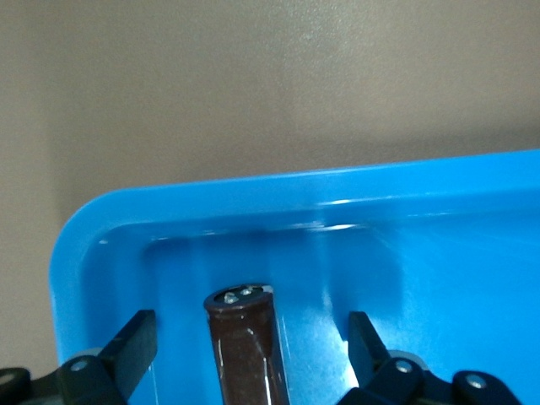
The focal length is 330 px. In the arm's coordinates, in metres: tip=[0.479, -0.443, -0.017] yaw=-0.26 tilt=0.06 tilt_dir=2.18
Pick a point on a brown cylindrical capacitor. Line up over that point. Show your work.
Brown cylindrical capacitor: at (246, 364)
Where the gripper would land: (252, 329)
Error right in the image ≈ 0.002 m
Error up in the image ≈ 0.001 m
Image right, in the arm's axes = (cos(yaw), sin(yaw)) = (cos(-0.26), sin(-0.26)) = (0.966, -0.257)
Image up, in the arm's axes = (-sin(yaw), cos(yaw)) = (0.257, 0.966)
Move = error right * image right + error up * image up = 0.002 * (0.966, -0.257) + 0.001 * (0.257, 0.966) = (0.002, 0.000) m
Target = tip + move = (0.479, -0.443) + (0.002, 0.000) = (0.481, -0.443) m
Distance to move = sqrt(0.002^2 + 0.000^2) = 0.002 m
Lined up before the move (within 0.02 m)? 0.002 < 0.02, so yes
